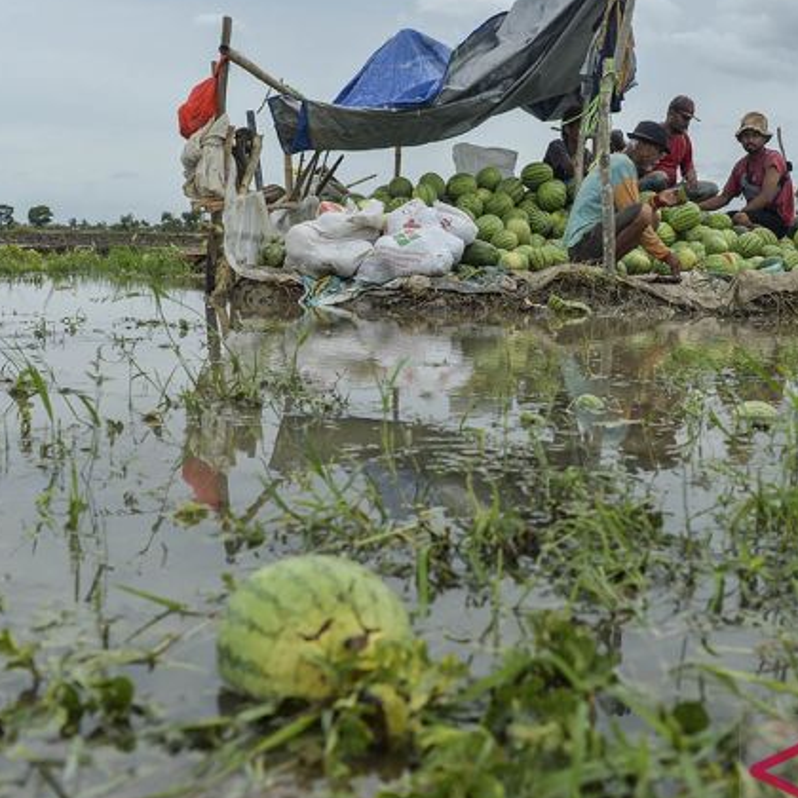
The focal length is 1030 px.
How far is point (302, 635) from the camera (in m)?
1.724
